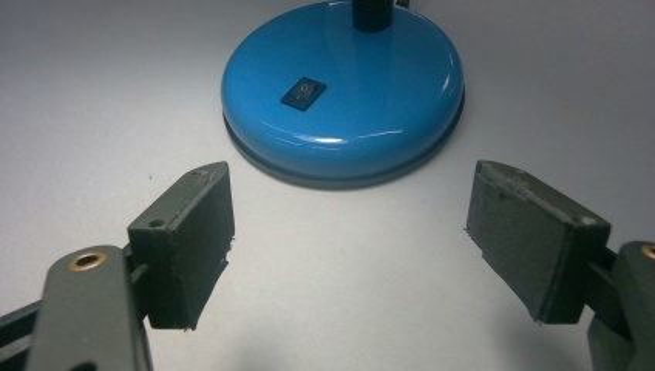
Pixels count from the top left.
* **the black rocker switch @ (303,93) depth estimate:** 17 centimetres
* **point-to-point distance pixel (607,263)–the black rocker switch @ (303,93):** 14 centimetres
* **farther target (pixel (607,263), pixel (617,119)):** pixel (617,119)
* **nearest pick (pixel (427,299), pixel (203,22)):** pixel (427,299)
* **point-to-point distance pixel (320,48)–pixel (203,22):** 13 centimetres
* **pixel (485,147) to pixel (277,33) straight line:** 14 centimetres
* **pixel (485,147) or pixel (277,33) in front:** pixel (485,147)
* **pixel (320,48) distance to camera:** 19 centimetres
